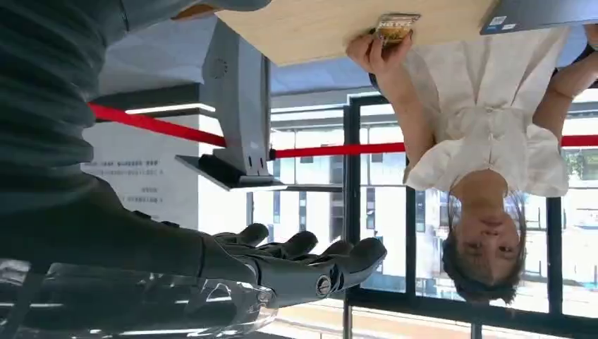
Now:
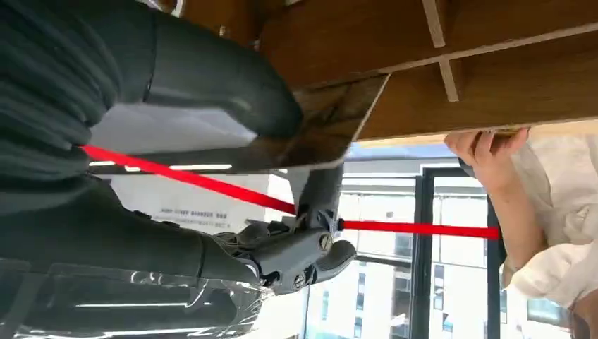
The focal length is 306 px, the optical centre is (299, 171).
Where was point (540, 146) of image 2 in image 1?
[430, 58]
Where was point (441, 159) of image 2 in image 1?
[365, 88]
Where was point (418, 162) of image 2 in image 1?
[344, 92]
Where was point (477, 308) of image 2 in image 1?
[398, 219]
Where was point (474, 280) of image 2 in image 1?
[397, 198]
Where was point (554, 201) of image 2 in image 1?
[441, 108]
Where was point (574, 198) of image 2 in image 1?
[455, 104]
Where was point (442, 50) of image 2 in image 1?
out of view
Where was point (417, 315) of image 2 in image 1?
[350, 231]
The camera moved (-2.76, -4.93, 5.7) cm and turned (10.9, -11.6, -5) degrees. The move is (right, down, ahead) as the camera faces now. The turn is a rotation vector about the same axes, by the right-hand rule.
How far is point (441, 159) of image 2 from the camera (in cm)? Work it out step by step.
Same point in image 1: (365, 88)
Lens distortion: small
With the camera's turn undone = (365, 88) rotated by (-10.9, 11.6, 5) degrees = (435, 154)
Shift in x = 435 - 441 = -6 px, too small to triangulate
Estimated depth ≈ 304.2 cm
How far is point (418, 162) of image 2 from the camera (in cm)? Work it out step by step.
Same point in image 1: (344, 92)
Lens distortion: small
With the camera's turn undone = (344, 92) rotated by (-10.9, 11.6, 5) degrees = (412, 156)
Shift in x = 412 - 418 = -6 px, too small to triangulate
Estimated depth ≈ 313.1 cm
